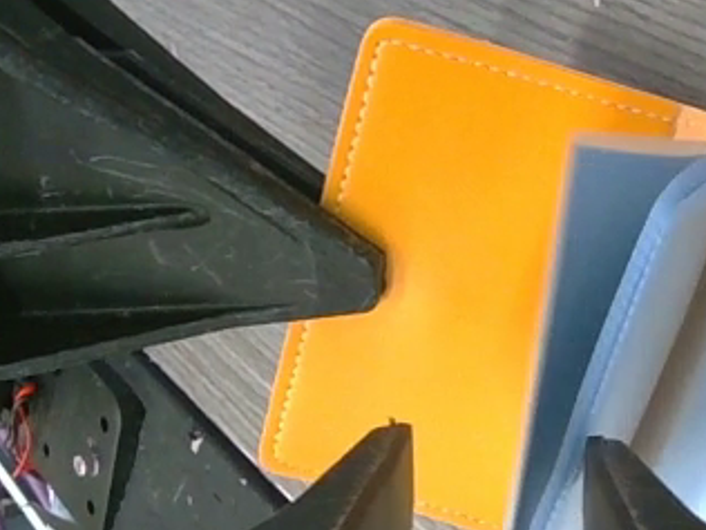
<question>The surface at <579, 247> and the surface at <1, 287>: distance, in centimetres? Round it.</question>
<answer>11 centimetres</answer>
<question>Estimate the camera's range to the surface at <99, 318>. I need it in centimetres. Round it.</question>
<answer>19 centimetres</answer>
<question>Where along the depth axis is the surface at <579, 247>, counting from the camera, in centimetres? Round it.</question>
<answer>13 centimetres</answer>
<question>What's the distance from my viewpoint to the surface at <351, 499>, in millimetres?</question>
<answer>113 millimetres</answer>
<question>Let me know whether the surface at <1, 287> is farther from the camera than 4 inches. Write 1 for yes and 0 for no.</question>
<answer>1</answer>
